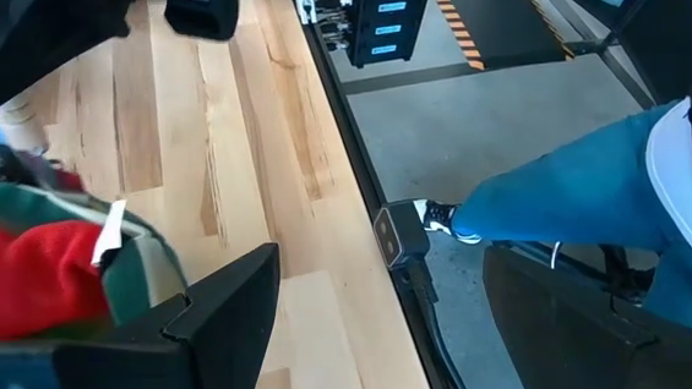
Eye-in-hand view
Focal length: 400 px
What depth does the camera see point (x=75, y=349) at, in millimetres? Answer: 37 mm
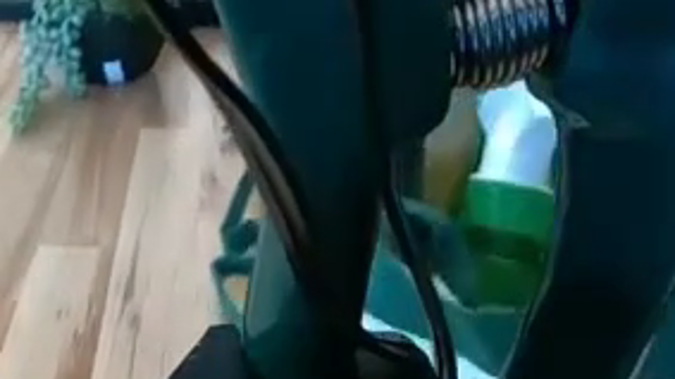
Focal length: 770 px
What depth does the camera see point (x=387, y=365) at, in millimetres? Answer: 91 mm
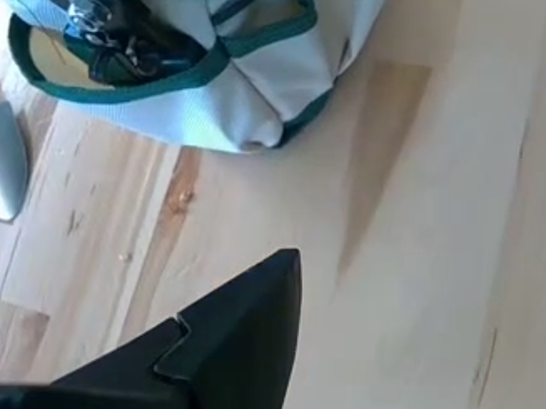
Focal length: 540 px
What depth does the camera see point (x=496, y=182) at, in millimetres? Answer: 247 mm
